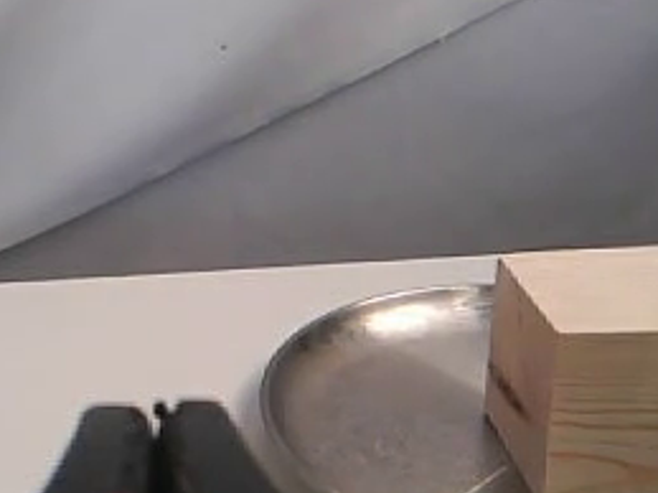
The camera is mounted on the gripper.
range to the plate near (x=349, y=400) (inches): 19
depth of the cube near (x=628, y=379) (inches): 15
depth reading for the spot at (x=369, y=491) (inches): 16
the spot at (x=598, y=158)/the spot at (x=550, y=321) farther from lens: spot at (x=598, y=158)
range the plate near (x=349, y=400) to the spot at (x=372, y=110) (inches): 12
